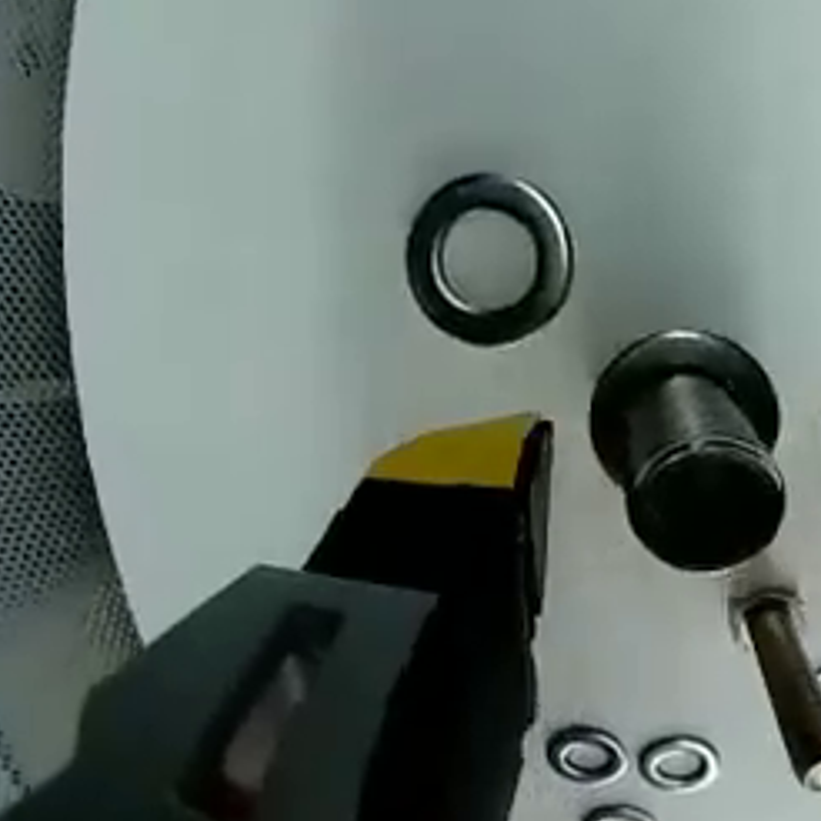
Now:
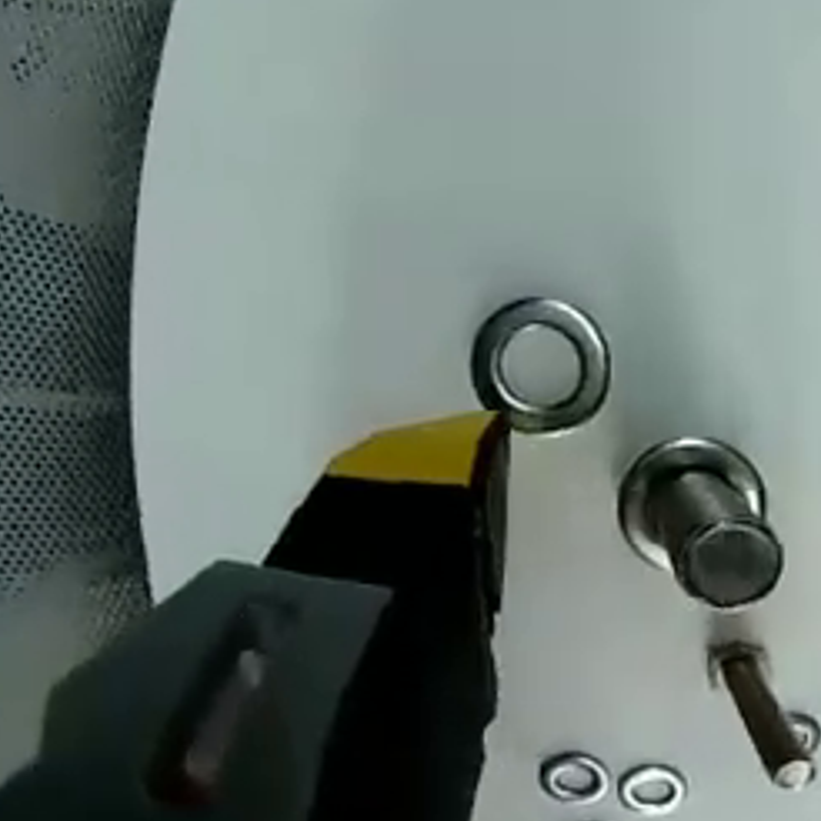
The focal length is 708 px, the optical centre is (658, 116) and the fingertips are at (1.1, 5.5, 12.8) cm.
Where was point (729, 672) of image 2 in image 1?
[755, 626]
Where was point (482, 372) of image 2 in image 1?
[420, 265]
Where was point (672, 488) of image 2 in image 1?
[655, 398]
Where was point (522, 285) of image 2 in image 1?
[467, 162]
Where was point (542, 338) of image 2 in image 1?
[491, 223]
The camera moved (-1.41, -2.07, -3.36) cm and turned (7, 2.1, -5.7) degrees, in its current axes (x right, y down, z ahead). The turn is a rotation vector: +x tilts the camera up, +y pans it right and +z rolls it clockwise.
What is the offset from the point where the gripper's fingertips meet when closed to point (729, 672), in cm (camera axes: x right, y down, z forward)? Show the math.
In image 1: (755, 626)
Lens distortion: too large to triangulate
Estimated depth ≈ 14.0 cm
Right of the camera ≈ 1.8 cm
Down from the camera ≈ 14.4 cm
From the fingertips = (right, down, depth) - fingertips = (1.8, 14.4, 14.0) - (1.1, 5.5, 12.8) = (0.7, 8.9, 1.2) cm
Would the fingertips close on that exact spot? no
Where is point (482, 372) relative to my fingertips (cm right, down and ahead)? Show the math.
In image 1: (420, 265)
Lens distortion: large, but it has little effect on this depth
Corrected for the turn = (420, 265) rotated by (-7, -2.1, 5.7) degrees = (364, 334)
Parallax in x = 364 - 482 = -118 px
Pixels from centre = 364 - 658 = -294 px
Depth = (focal length · move right - pixels from centre · move ahead) / parallax = (708 · (-1.41) - (-294) · (-3.36)) / (-118) = (-998.28 - 987.84) / (-118) = -1986.12 / (-118) = 16.8 cm
Right of the camera ≈ -4.5 cm
Down from the camera ≈ 6.6 cm
From the fingertips = (right, down, depth) - fingertips = (-4.5, 6.6, 16.8) - (1.1, 5.5, 12.8) = (-5.6, 1.1, 4.0) cm
Would the fingertips close on that exact spot? no
